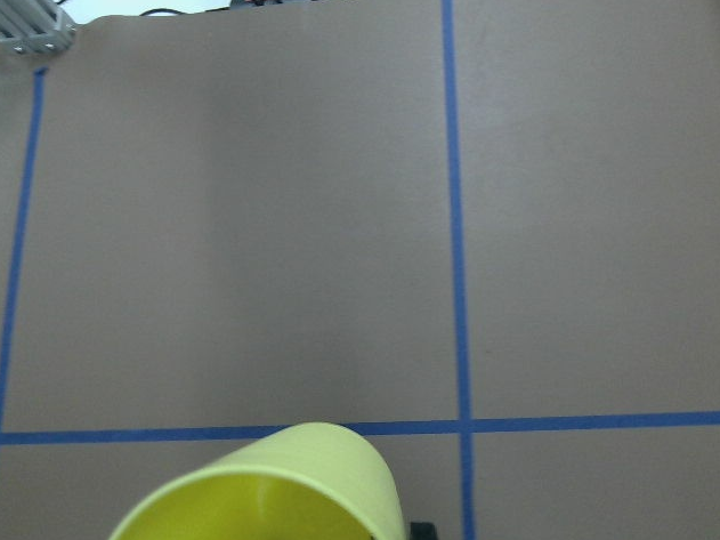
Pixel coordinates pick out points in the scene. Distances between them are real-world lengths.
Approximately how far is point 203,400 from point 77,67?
1.180 ft

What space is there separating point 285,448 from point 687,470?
1.244ft

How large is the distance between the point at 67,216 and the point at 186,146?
0.424ft

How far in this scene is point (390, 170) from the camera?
1.531 ft

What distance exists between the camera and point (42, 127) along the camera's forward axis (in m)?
0.518

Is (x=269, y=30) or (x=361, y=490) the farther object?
(x=269, y=30)

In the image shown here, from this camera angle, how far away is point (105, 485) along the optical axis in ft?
1.422

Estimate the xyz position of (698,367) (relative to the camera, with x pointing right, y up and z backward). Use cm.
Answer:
(25.9, -7.4, -40.3)

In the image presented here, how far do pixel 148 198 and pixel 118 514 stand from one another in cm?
27.2

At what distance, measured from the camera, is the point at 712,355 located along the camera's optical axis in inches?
15.88

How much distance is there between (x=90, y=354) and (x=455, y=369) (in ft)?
1.034

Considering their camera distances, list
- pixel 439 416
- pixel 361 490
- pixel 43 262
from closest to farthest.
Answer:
pixel 361 490
pixel 439 416
pixel 43 262

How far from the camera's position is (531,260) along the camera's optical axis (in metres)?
0.435

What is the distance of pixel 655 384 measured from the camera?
40.4cm

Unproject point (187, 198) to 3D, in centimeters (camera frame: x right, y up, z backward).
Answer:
(-15.8, 6.6, -48.3)

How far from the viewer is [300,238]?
0.463 meters

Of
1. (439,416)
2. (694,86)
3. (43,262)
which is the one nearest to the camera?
(439,416)

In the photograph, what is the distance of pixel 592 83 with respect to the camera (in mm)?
462

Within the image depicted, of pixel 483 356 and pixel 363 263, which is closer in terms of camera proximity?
pixel 483 356

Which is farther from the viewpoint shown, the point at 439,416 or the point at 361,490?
the point at 439,416

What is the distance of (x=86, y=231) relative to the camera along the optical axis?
487mm

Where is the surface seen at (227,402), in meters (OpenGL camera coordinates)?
(-0.110, -0.110, -0.438)

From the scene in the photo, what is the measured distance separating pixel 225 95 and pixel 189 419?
29.9 cm
